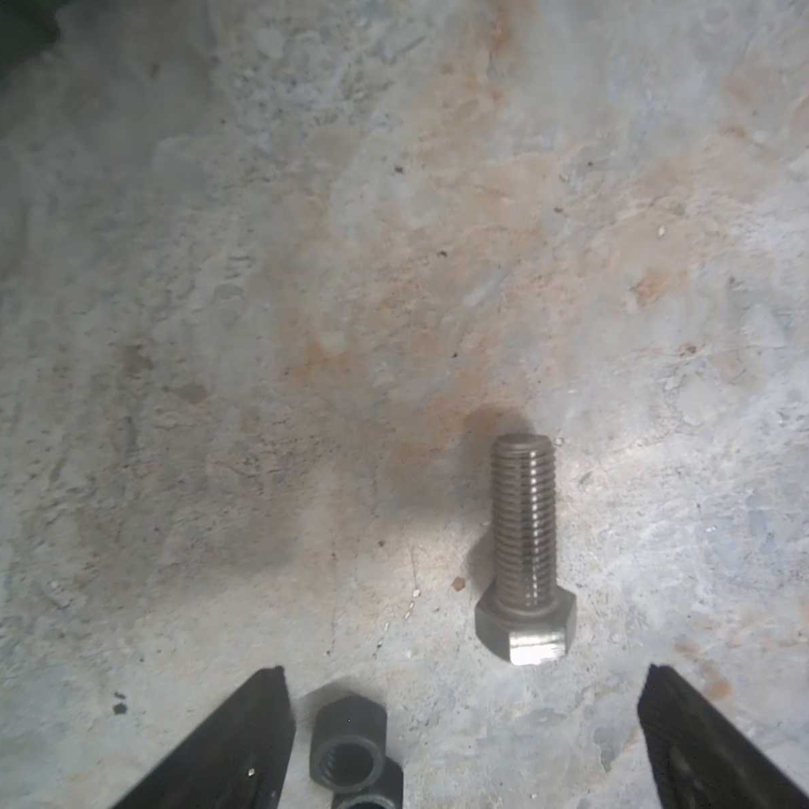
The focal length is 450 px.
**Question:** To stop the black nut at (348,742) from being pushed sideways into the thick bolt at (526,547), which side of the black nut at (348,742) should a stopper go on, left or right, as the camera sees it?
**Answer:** Right.

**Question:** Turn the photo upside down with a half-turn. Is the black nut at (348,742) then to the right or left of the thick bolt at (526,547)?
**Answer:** Right.

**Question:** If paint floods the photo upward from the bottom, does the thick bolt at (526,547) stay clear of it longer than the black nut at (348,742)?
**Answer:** Yes.

